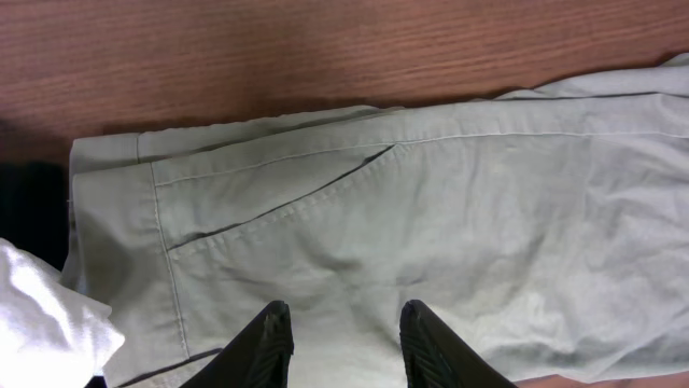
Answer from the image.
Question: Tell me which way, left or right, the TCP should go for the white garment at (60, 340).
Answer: left

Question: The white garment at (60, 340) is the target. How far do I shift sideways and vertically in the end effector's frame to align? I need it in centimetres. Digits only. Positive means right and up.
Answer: (-10.0, -2.8)

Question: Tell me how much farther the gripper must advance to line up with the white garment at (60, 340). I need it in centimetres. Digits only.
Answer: 1.6

